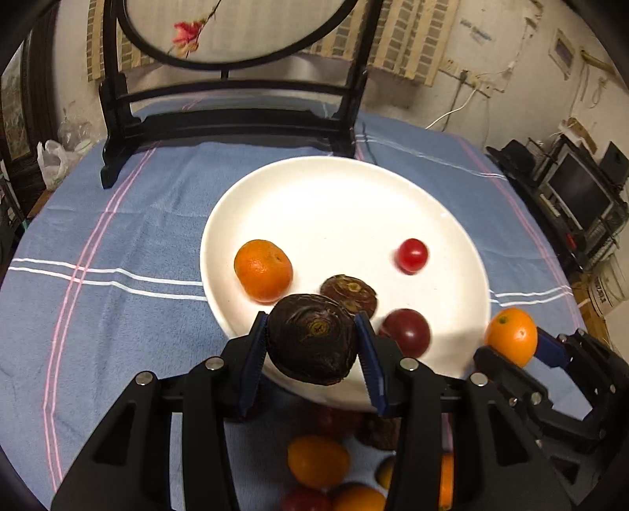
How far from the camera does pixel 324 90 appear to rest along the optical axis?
0.262 metres

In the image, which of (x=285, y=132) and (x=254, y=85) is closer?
(x=254, y=85)

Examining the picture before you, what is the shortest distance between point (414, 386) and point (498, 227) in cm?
38.6

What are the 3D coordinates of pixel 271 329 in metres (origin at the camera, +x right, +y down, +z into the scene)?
(-0.018, 0.032, 0.105)

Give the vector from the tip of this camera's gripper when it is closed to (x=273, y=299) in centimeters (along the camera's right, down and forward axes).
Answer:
(-2.5, -0.7, 3.1)

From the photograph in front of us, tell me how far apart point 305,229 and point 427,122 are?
107.0 centimetres

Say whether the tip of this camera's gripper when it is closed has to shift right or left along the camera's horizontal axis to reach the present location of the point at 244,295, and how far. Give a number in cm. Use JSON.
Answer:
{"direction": "left", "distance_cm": 4.8}

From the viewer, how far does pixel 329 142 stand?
13.64 inches

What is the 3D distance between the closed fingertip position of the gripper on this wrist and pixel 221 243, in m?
0.098

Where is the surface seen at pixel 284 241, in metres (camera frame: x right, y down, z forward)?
(-0.024, -0.016, 0.215)

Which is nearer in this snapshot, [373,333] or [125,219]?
[373,333]

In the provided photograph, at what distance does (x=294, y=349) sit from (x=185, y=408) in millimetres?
54

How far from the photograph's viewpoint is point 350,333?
0.106 meters

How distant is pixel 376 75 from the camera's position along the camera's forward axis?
761 millimetres

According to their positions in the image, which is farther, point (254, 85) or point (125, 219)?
point (254, 85)

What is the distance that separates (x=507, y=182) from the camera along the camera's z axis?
42.3 cm

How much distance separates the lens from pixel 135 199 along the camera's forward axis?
0.222 m

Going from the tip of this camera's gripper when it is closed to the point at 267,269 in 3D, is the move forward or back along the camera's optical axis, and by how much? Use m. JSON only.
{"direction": "forward", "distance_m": 0.022}

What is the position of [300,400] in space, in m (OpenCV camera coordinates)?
(-0.007, 0.095, 0.143)

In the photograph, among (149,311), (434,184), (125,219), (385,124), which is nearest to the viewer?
(149,311)

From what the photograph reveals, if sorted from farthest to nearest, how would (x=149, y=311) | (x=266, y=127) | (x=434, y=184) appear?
1. (x=434, y=184)
2. (x=266, y=127)
3. (x=149, y=311)

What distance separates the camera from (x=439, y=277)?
8.59 inches

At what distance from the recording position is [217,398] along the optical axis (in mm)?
64

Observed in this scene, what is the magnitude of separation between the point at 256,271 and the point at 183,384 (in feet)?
0.290

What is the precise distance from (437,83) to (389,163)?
0.854 metres

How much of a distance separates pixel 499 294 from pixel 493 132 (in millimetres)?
1237

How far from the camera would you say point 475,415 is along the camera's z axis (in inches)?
1.86
